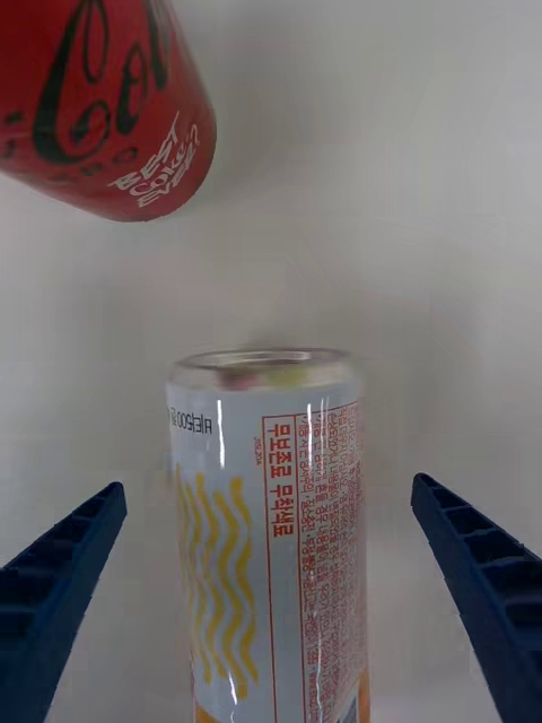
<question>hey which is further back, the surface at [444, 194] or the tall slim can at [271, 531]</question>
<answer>the surface at [444, 194]</answer>
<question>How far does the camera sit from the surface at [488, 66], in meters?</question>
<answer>0.133 meters</answer>
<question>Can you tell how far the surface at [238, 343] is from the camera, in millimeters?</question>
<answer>146 millimeters</answer>
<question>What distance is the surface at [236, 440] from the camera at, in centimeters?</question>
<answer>9.5 centimeters</answer>
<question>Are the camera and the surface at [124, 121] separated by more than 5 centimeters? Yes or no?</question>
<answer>yes</answer>
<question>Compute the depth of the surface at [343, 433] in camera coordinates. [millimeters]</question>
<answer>105 millimeters</answer>
